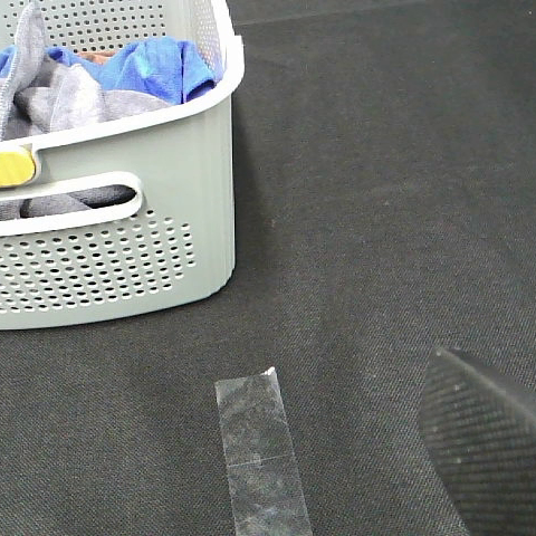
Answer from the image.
(1) What left/right and up/down correction puts the blue cloth seen at x=156, y=61 dead ahead of the jaws?
Solution: Left: 4.2 centimeters, then up: 4.8 centimeters.
(2) How far forward is the blue cloth seen at x=156, y=61, measured from the fingertips along where the gripper points?
Solution: 43.5 centimeters.
